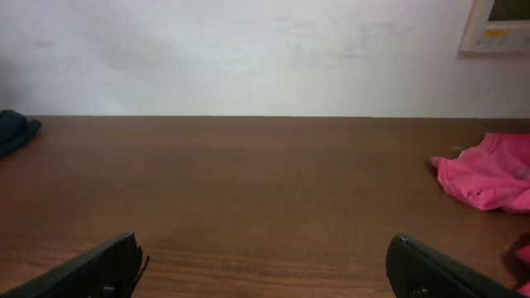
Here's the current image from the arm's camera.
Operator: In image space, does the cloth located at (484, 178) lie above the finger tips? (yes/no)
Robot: Yes.
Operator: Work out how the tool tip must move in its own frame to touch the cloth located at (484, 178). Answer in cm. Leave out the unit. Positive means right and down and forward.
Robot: 29.4, 11.2, 23.6
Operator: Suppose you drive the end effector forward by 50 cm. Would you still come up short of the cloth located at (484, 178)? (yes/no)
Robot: No.
